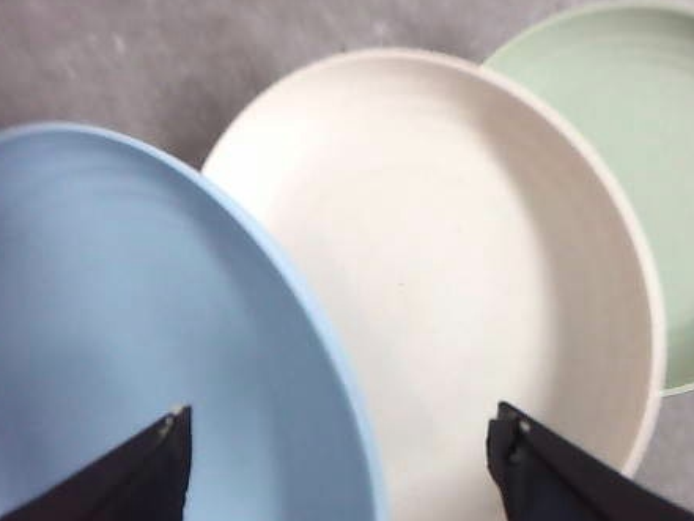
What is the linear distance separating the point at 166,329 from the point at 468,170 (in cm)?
12.5

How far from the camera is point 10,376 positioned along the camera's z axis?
247 mm

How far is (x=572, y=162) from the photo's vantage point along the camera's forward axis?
233 millimetres

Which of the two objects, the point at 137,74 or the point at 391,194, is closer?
the point at 391,194

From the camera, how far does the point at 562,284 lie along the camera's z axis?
0.820 feet

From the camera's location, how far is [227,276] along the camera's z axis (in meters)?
0.202

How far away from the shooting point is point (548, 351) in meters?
0.256

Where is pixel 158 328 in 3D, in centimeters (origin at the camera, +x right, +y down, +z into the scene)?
(-5.9, 2.1, 22.3)

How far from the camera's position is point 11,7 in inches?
15.30

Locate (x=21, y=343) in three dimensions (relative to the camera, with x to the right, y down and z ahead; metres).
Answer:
(-0.111, 0.029, 0.244)

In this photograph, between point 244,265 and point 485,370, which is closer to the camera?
point 244,265

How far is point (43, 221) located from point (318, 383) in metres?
0.110

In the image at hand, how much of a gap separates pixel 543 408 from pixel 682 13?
21.6 cm

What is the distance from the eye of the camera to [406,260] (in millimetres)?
287

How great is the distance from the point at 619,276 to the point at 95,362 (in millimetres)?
173

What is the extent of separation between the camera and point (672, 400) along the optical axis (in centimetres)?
46.7

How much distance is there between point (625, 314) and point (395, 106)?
11.3 cm

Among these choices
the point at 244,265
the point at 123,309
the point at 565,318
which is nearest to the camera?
the point at 244,265

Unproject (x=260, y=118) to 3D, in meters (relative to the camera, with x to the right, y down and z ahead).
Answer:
(-0.035, -0.057, 0.289)

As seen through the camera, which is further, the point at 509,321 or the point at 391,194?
the point at 391,194

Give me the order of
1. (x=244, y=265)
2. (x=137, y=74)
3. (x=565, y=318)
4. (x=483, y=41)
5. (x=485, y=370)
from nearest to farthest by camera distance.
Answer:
(x=244, y=265) < (x=565, y=318) < (x=485, y=370) < (x=137, y=74) < (x=483, y=41)

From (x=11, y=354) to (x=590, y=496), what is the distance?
21.2cm

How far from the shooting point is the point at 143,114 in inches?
15.49
